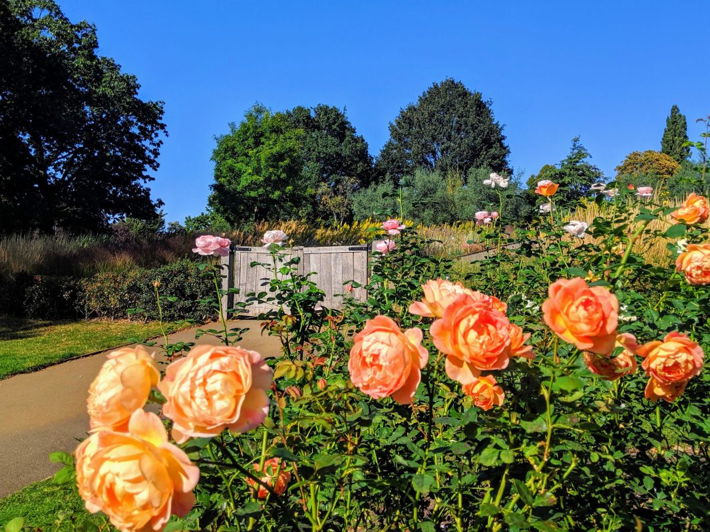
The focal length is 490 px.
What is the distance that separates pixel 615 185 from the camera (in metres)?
2.09

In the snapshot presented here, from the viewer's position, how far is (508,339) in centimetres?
67

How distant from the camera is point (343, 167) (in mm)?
38713

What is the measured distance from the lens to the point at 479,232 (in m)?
3.61

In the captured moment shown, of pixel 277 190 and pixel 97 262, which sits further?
pixel 277 190

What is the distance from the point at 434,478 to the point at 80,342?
700cm

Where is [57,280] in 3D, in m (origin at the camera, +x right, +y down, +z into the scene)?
(-5.32, 0.27, 8.80)

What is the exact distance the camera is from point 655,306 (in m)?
1.75

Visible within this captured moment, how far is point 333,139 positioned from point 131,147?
20.7 meters

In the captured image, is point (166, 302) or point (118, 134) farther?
point (118, 134)

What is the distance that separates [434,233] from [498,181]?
394 inches

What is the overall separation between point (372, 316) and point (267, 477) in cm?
128

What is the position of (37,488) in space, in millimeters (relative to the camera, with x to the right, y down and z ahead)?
(-1736, 1217, 2691)

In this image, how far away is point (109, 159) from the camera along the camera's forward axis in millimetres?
18007

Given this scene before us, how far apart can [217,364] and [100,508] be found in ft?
0.61

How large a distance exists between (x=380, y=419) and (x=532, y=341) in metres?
0.49

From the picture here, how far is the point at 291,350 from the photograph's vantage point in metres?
2.84

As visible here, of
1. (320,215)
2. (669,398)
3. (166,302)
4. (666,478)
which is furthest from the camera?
(320,215)

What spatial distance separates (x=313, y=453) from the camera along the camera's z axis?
4.35 ft

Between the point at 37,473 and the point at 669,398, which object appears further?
the point at 37,473

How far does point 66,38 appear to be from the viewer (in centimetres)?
1656

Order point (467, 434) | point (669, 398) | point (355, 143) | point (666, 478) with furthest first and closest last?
point (355, 143)
point (666, 478)
point (669, 398)
point (467, 434)

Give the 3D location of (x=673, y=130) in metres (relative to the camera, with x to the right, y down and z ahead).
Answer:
(23.97, -10.21, 37.36)
